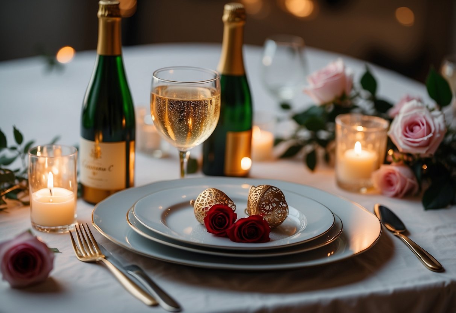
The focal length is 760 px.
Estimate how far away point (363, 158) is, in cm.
117.2
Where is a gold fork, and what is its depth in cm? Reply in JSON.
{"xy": [96, 255], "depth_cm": 87.9}
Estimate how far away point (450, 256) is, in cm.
94.2
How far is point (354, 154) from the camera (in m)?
1.176
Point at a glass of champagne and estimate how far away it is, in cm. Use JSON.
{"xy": [185, 106], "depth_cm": 99.0}
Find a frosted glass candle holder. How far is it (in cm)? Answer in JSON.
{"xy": [53, 187], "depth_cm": 99.1}
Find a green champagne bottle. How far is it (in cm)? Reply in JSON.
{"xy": [232, 104], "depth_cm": 121.0}
